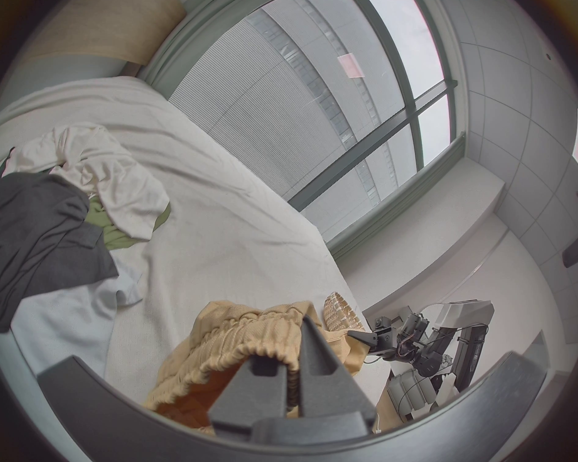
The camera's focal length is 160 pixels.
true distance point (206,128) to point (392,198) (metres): 2.0
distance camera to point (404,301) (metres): 1.9
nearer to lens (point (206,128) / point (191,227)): point (191,227)
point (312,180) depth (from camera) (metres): 1.5
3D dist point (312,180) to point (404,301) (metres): 2.2
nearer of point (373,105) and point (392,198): point (373,105)
